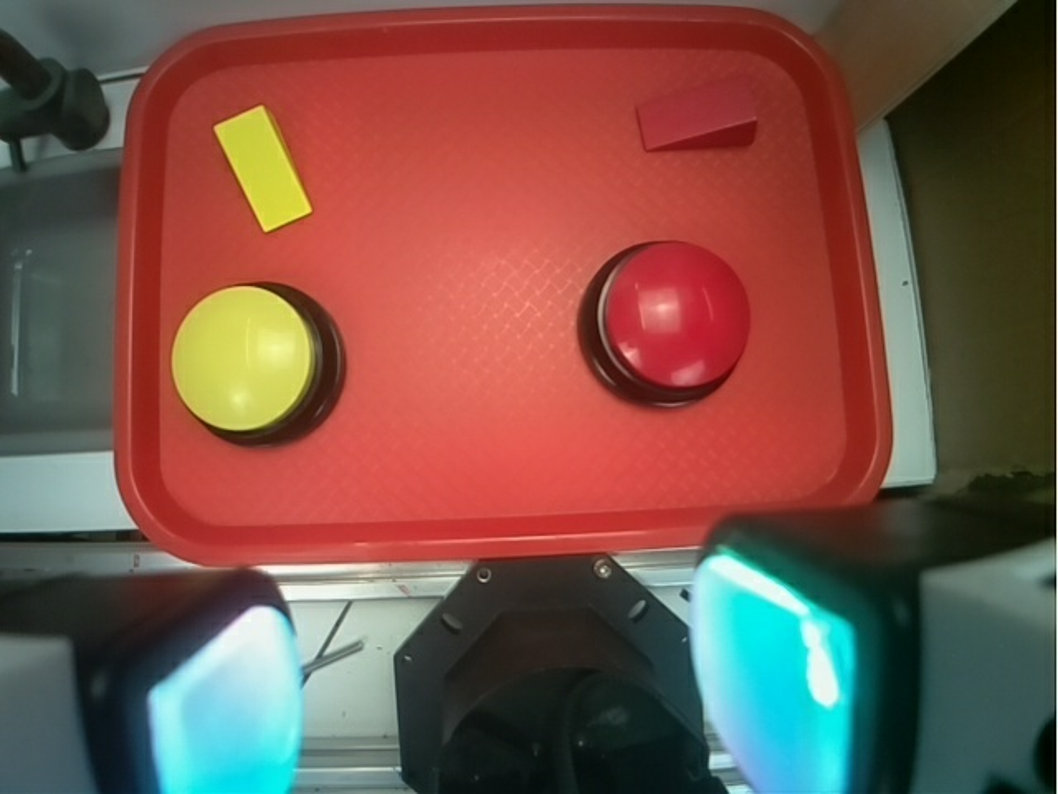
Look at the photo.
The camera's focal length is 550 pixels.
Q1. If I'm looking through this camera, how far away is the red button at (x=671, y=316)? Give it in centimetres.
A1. 27.2 centimetres.

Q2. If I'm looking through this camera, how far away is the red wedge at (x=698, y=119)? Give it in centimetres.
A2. 30.3 centimetres.

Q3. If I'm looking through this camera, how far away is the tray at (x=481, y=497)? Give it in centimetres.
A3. 29.5 centimetres.

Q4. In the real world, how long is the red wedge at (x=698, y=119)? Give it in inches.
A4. 2.5 inches.

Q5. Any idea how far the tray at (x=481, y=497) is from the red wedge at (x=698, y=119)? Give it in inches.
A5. 9.7 inches.

